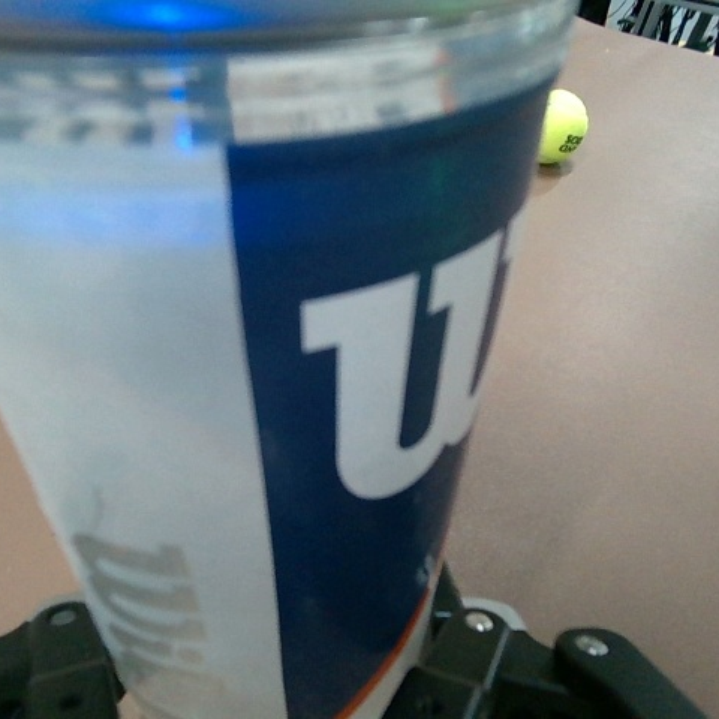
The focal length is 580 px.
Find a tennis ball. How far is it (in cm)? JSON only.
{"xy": [566, 119], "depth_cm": 54.6}
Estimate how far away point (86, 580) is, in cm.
9.5
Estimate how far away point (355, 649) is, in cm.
9.9
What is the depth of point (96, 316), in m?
0.064
